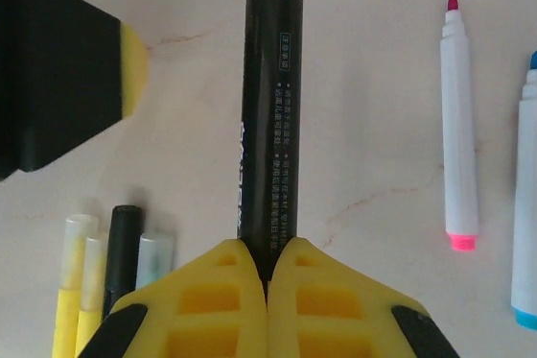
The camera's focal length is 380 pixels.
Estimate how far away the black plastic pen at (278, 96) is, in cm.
9.2
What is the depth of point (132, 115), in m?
0.194
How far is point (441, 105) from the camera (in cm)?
13.7
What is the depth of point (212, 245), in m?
0.172
